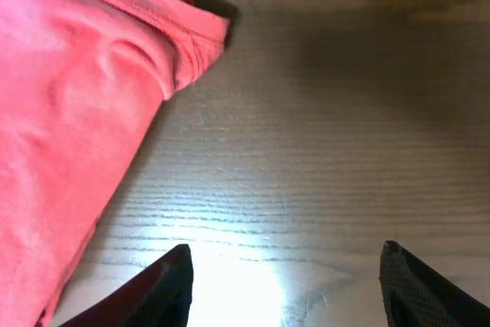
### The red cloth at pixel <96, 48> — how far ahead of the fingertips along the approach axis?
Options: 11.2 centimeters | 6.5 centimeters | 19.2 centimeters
11.2 centimeters

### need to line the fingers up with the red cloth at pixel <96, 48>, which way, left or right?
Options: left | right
left

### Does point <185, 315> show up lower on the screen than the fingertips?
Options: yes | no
yes

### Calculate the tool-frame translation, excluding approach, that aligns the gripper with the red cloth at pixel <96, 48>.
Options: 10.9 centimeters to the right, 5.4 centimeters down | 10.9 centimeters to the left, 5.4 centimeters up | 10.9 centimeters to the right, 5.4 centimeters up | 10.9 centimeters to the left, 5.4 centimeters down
10.9 centimeters to the left, 5.4 centimeters up

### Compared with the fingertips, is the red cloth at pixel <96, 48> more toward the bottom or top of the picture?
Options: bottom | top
top

